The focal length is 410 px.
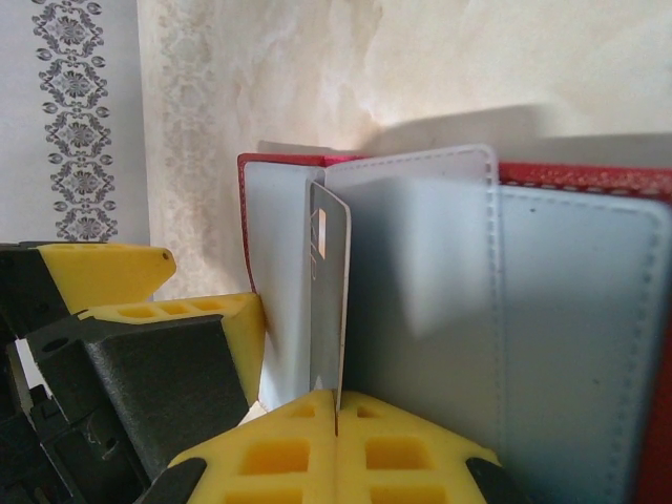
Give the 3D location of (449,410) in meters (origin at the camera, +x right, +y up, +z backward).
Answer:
(0.022, -0.029, -0.078)

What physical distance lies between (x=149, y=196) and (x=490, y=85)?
0.488 meters

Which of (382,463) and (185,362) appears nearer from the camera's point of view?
(382,463)

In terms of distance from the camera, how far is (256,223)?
0.162 m

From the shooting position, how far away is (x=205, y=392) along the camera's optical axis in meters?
0.124

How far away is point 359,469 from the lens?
0.201ft

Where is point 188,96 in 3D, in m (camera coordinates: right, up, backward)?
(-0.097, 0.105, -0.269)

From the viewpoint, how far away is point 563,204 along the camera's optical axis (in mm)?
56

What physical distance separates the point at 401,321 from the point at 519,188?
0.125ft

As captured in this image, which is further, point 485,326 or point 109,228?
point 109,228

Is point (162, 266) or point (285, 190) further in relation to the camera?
point (162, 266)

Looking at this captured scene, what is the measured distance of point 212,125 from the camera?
22.4cm

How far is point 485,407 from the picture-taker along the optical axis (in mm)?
71

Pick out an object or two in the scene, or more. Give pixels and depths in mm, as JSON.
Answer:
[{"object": "card holder", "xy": [578, 316], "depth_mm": 56}]

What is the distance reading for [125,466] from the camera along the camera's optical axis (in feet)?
0.390

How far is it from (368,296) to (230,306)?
0.063 meters

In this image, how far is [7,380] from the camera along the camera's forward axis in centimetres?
13.2

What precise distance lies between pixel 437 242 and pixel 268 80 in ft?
0.353
